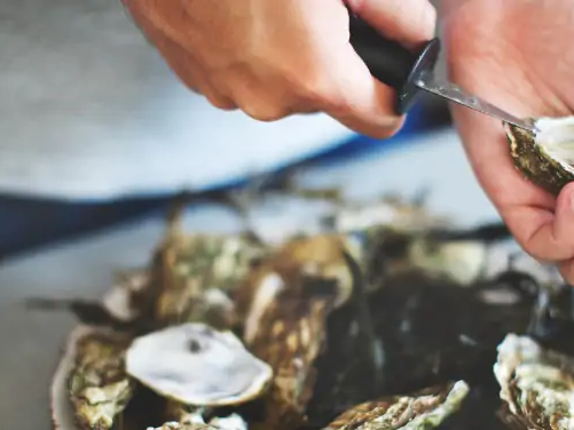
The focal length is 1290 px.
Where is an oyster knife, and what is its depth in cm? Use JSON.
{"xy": [414, 72], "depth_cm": 54.8}
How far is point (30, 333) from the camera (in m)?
0.625
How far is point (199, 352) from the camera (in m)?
0.568
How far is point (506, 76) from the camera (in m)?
0.624
